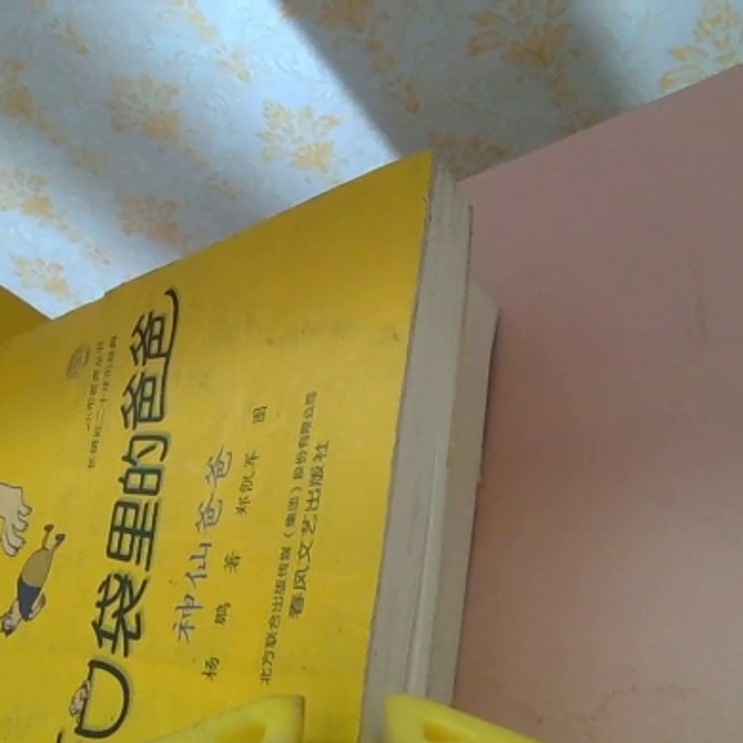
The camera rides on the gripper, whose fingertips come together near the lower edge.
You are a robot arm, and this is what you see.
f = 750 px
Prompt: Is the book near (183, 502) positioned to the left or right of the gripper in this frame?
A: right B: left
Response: B

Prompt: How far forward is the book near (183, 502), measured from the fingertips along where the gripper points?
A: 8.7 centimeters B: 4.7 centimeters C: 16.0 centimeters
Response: B

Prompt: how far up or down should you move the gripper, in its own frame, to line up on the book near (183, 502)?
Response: 0.6 centimeters up

